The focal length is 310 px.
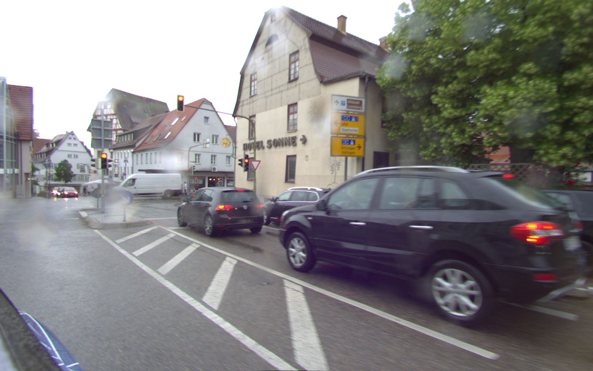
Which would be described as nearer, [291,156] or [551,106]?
[551,106]

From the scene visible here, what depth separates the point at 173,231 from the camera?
9611 millimetres

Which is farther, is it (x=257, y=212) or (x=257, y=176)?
(x=257, y=176)

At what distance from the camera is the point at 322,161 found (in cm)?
1635

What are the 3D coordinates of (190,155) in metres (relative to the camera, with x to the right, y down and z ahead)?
(-12.77, -3.47, 38.84)

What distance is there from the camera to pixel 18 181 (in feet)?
111

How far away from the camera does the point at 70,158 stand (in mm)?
77426

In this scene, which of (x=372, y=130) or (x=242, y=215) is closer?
(x=242, y=215)

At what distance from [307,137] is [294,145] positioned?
1.34 metres

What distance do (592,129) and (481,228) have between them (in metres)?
7.98

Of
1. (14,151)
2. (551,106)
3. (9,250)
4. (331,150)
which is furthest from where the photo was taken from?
(14,151)

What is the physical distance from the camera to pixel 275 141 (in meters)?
20.2

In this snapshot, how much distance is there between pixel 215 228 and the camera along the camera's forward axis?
8844 mm

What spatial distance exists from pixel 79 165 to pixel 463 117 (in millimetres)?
91189

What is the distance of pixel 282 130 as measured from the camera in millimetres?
19484

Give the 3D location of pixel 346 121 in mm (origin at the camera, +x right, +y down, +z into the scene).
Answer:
(2436, -2733, 13735)

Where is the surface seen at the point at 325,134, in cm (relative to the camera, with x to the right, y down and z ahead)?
(179, -252, 1619)

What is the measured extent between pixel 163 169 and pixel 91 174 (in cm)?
4234

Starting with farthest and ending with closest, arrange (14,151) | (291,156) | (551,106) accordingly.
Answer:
(14,151)
(291,156)
(551,106)

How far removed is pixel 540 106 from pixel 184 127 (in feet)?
119

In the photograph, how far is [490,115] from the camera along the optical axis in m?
9.67

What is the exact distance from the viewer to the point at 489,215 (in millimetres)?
3196

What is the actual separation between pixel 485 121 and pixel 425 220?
756cm
